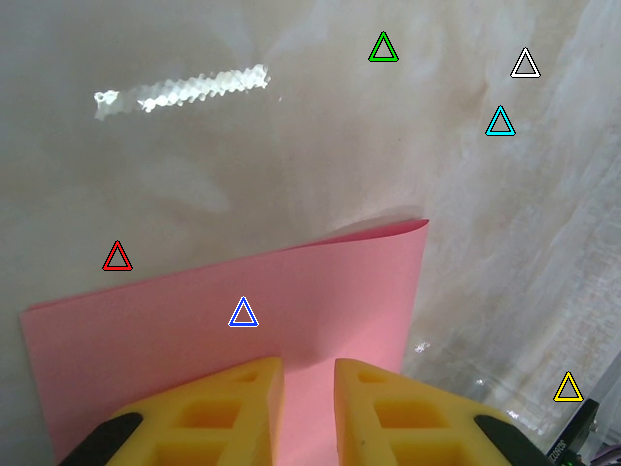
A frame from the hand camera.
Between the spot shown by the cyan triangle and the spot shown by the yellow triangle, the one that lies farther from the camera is the spot shown by the yellow triangle.
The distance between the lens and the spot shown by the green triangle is 3.1 in.
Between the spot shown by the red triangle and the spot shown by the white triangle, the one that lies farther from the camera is the spot shown by the white triangle.
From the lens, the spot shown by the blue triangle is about 3.1 in away.
